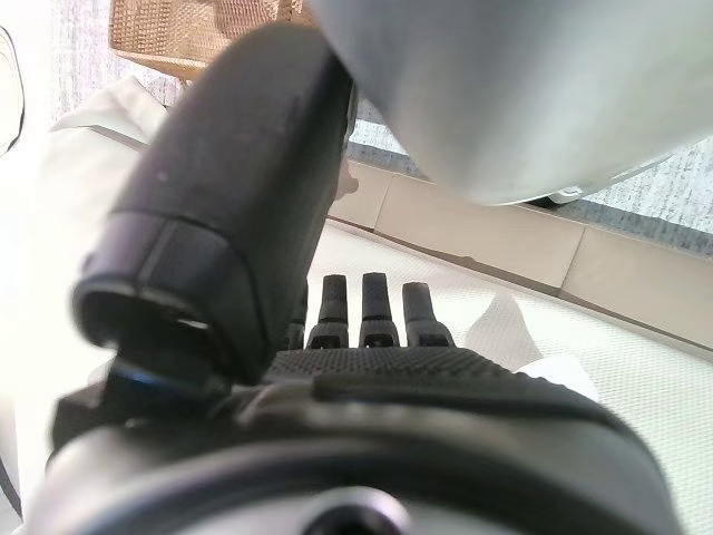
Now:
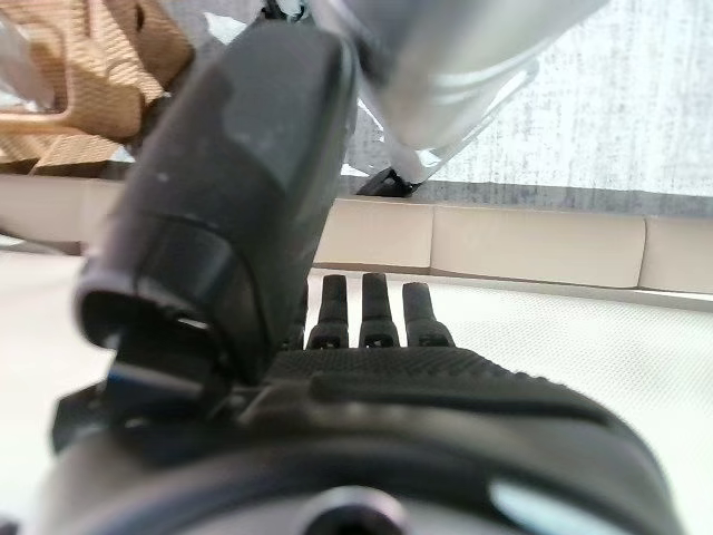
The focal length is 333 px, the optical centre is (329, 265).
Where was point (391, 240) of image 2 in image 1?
[523, 247]
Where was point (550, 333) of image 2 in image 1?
[695, 396]
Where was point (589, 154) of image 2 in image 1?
out of view
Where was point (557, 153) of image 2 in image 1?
out of view
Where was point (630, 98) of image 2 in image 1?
out of view
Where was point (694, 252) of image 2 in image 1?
out of view
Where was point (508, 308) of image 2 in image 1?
[649, 354]
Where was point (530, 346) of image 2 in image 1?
[666, 400]
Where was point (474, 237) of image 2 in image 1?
[625, 269]
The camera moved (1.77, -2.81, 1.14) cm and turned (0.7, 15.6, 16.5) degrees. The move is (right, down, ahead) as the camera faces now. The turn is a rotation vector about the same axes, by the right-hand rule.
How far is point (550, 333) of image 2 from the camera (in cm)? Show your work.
Match in image 1: (695, 396)
Lens distortion: small
Corrected for the turn = (695, 396) rotated by (-0.7, -15.6, -16.5) degrees = (555, 297)
Disparity in y = 297 - 333 = -36 px
Pixels from centre = 297 - 265 = 32 px
Depth = (focal length * move down - pixels from centre * move ahead) / disparity = (333 * (-2.81) - 32 * 1.14) / (-36) = (-935.73 - 36.48) / (-36) = -972.21 / (-36) = 27.0 cm
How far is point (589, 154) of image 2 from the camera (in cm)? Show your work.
Match in image 1: out of view, so can't triangulate
Estimated depth ≈ 52.2 cm
